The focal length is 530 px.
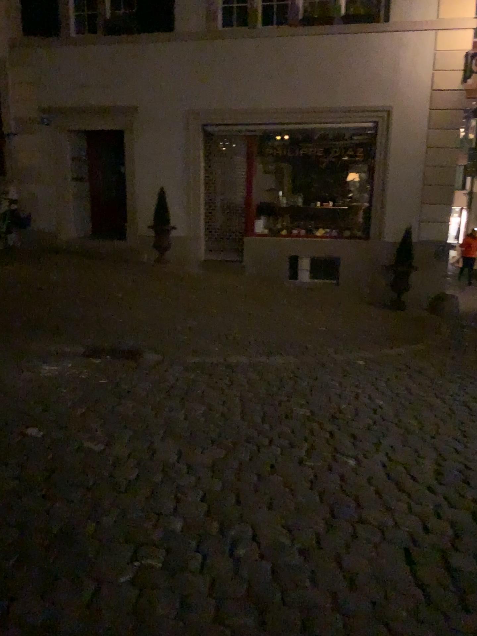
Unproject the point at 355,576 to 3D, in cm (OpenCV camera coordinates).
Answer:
(47, 106, 210)

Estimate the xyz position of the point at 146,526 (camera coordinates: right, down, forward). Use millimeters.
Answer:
(-395, 936, 2287)

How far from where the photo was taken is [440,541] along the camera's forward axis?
2398 millimetres

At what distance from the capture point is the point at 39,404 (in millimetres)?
3582

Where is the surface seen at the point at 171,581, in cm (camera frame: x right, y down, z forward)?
(-25, 101, 196)

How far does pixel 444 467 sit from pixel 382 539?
101 centimetres

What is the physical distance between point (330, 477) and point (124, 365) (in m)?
2.34

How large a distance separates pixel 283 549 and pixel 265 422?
1.44m

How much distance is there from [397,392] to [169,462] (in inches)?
95.3

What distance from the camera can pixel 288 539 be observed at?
2.30 m

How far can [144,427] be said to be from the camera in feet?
11.1

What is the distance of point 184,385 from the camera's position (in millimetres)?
4277

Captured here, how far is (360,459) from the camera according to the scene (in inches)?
125

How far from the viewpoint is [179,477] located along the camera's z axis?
2.76 metres

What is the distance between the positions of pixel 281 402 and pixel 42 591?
2458 mm

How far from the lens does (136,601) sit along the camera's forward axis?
1.85 m

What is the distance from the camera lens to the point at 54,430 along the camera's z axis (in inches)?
126
